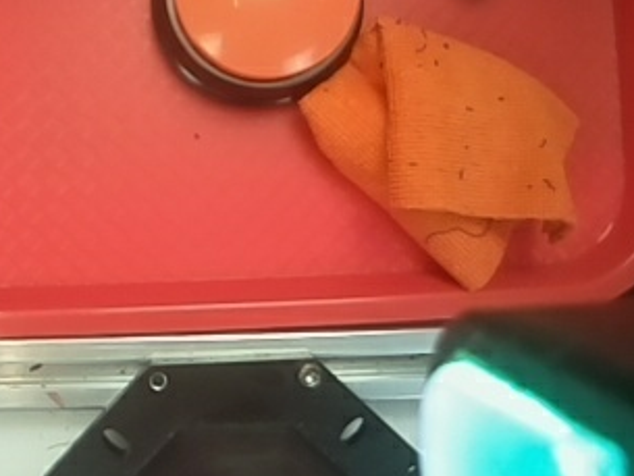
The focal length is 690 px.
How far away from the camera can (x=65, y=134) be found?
0.287 m

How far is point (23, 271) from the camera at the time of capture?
28.5 cm

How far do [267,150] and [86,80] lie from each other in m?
0.086

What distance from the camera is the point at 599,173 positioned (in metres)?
0.336

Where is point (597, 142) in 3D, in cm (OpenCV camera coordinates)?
(12.8, -4.4, 33.6)

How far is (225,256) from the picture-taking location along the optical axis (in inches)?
11.98

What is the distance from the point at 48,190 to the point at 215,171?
7.4cm

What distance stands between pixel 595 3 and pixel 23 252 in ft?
0.941

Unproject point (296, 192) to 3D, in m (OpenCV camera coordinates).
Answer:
(-0.009, -0.020, 0.309)

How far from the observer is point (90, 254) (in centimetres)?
29.1

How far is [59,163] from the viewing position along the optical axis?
287 millimetres

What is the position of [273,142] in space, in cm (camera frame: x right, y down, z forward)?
(-1.8, -4.2, 30.6)

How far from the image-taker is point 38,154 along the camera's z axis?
0.284m

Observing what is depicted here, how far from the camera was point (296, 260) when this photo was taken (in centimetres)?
31.1

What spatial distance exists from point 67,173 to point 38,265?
42 mm

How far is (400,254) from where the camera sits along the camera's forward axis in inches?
12.53
